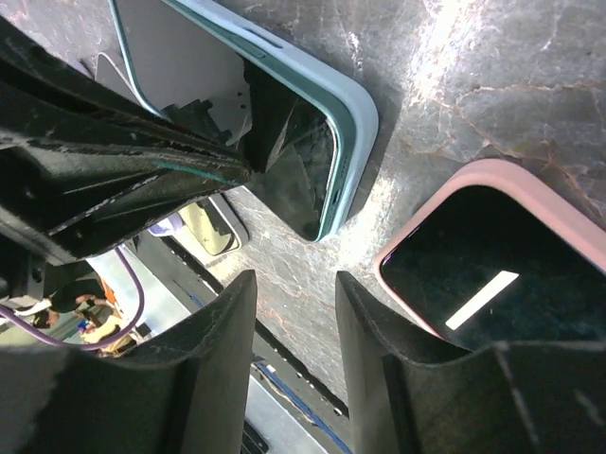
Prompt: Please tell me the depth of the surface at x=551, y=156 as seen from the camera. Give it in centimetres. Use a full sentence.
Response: The range from the camera to the surface at x=551, y=156 is 9.7 centimetres.

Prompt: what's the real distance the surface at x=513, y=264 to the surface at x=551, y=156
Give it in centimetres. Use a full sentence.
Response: Between the surface at x=513, y=264 and the surface at x=551, y=156, the distance is 3.2 centimetres.

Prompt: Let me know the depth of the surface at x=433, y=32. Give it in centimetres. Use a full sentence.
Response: Measured from the camera, the surface at x=433, y=32 is 10.0 centimetres away.

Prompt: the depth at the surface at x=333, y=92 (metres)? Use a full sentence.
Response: From the lens, the surface at x=333, y=92 is about 0.117 metres away.

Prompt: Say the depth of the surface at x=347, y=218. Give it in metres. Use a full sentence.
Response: From the viewpoint of this photo, the surface at x=347, y=218 is 0.167 metres away.

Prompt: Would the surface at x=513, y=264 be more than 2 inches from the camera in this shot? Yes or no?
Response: yes

